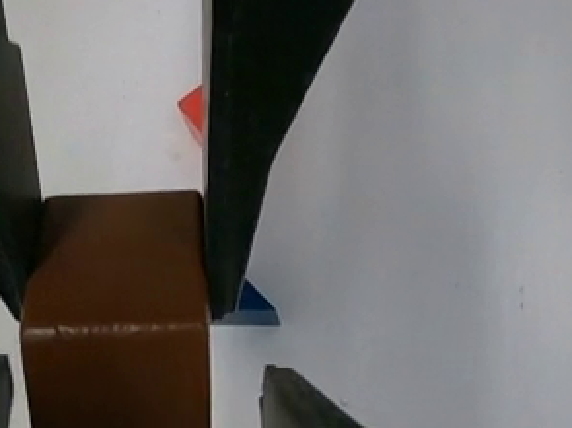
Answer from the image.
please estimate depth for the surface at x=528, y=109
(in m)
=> 0.390 m
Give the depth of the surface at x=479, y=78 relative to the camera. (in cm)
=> 39.9 cm
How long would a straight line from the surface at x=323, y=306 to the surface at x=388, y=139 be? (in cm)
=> 9.0 cm
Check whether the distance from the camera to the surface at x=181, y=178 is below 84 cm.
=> Yes
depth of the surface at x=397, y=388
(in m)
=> 0.344 m
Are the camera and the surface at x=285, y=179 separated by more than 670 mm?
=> No
